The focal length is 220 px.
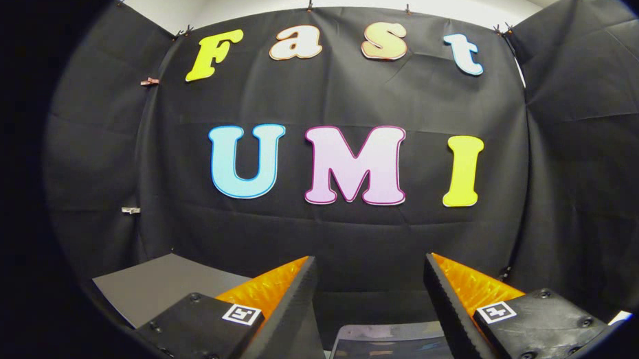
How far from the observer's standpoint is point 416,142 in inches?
27.75

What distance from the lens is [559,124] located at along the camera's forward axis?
17.16 inches

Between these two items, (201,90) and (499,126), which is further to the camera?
(201,90)

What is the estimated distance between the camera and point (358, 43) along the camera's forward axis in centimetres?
73.9

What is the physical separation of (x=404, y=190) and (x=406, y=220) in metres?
0.122

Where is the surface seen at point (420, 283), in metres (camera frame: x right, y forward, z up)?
(0.355, 0.704, -0.463)

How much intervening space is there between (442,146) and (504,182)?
0.309 m

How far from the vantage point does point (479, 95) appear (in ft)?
2.124

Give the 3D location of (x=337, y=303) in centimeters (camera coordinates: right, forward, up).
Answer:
(4.0, 76.4, -55.7)

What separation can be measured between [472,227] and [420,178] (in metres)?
0.304

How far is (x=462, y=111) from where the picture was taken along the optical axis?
2.183 feet

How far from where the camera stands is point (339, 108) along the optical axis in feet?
2.494

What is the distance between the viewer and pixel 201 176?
0.893 metres

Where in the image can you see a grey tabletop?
(153, 288)

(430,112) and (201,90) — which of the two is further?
(201,90)

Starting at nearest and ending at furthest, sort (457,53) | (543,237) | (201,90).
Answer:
(543,237) < (457,53) < (201,90)

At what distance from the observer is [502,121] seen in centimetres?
63.6

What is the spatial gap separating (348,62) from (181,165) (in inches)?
35.25
